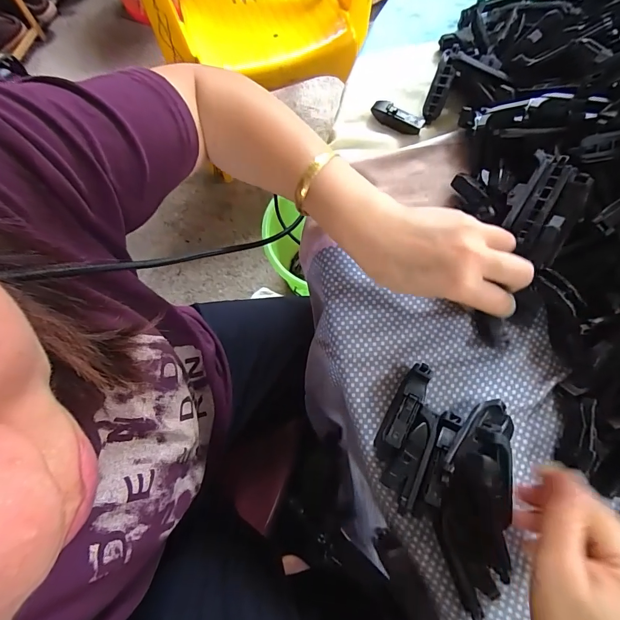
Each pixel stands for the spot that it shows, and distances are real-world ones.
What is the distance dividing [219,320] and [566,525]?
487 mm

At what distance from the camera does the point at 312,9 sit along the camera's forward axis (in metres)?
1.025

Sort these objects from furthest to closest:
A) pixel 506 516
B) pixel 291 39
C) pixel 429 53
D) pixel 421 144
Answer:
pixel 291 39
pixel 429 53
pixel 421 144
pixel 506 516

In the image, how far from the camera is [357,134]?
0.359m

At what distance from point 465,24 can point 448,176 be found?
192 millimetres

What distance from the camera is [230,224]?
1.258m

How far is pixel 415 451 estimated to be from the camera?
10.18 inches

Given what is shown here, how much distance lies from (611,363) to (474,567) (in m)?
0.175

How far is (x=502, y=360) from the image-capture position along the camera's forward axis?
0.952 feet

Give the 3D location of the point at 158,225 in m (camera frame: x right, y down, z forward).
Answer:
(-0.515, -0.289, 1.247)

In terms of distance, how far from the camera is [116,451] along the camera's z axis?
0.275 metres

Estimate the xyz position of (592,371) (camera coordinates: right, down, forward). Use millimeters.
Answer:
(212, 46, 274)

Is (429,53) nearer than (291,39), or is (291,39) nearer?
(429,53)

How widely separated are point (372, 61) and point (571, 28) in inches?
7.16

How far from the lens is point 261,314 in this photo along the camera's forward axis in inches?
23.26

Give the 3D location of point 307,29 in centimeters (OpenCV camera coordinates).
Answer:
(-0.6, -77.1, 100.5)

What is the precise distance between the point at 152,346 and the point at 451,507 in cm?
24.9

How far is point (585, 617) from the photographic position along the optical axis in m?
0.174

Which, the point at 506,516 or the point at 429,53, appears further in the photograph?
the point at 429,53

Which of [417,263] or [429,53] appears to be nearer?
[417,263]

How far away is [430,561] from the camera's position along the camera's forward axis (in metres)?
0.254

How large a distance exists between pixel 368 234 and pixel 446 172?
0.462 ft

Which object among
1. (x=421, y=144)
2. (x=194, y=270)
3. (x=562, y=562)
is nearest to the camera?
(x=562, y=562)
